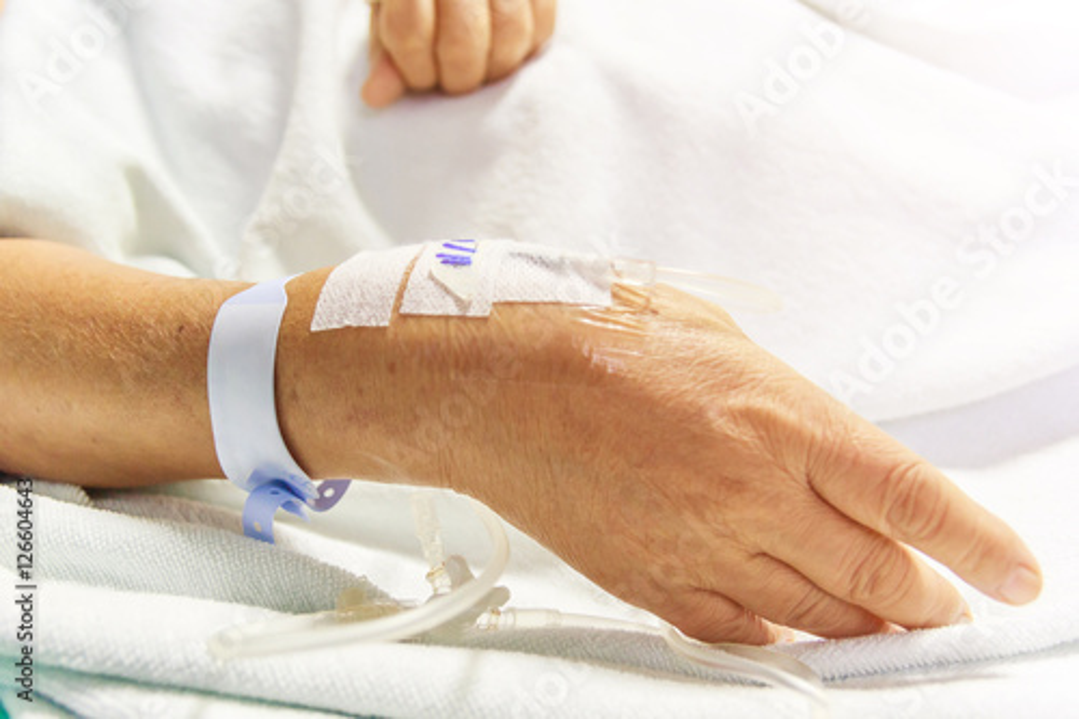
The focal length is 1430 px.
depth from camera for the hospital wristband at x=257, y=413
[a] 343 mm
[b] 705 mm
a
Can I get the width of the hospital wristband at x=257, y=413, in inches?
0.6 in
